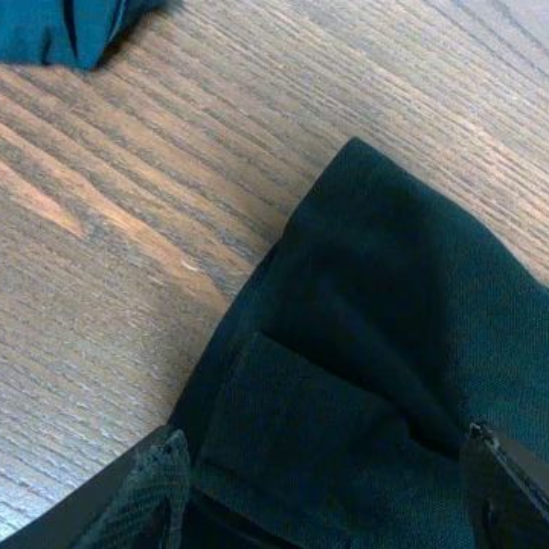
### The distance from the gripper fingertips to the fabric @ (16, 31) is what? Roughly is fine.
17 centimetres

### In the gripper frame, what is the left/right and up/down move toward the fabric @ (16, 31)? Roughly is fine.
left 11 centimetres / up 7 centimetres

